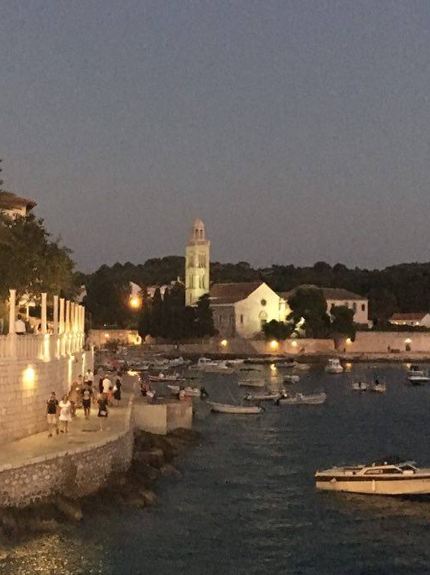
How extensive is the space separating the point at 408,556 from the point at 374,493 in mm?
7629

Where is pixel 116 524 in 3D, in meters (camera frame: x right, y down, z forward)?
(-2.94, 7.01, 25.97)

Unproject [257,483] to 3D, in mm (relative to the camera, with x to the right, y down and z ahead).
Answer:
(1745, 7989, 35899)

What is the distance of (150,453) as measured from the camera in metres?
35.9

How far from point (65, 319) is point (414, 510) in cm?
2469

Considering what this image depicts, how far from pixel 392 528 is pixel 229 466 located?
12164 millimetres

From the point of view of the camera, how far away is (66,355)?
121ft

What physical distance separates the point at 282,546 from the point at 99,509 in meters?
5.61

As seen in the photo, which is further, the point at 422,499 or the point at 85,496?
the point at 422,499

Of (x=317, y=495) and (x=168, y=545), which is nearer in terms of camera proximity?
(x=168, y=545)

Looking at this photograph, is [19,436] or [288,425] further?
[288,425]

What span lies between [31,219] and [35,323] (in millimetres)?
7326

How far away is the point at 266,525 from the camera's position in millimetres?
28483

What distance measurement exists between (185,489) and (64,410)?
6031mm

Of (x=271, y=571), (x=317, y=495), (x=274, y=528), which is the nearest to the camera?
(x=271, y=571)

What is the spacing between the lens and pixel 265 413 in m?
65.0

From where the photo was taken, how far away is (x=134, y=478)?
30409mm

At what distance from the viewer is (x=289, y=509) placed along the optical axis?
30.9 meters

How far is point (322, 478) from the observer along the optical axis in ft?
111

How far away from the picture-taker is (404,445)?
50.6 metres

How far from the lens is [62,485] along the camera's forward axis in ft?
84.1

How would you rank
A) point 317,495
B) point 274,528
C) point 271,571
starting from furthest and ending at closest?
point 317,495
point 274,528
point 271,571

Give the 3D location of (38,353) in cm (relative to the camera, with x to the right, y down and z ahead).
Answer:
(-617, 232, 3051)
